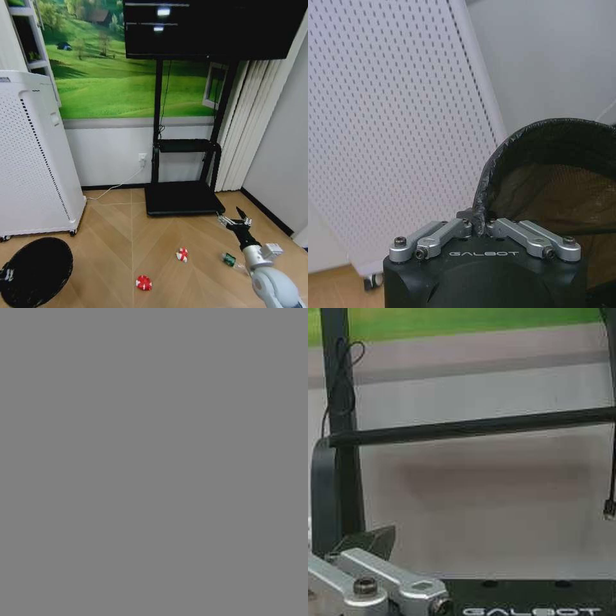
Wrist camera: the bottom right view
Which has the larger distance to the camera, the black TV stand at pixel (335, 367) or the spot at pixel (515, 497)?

the spot at pixel (515, 497)

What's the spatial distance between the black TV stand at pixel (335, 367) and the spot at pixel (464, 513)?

about 38.3 centimetres

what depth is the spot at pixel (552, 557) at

about 103.4 centimetres

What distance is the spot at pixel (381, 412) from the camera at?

about 101.9 centimetres

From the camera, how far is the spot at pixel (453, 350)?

about 101.0 centimetres

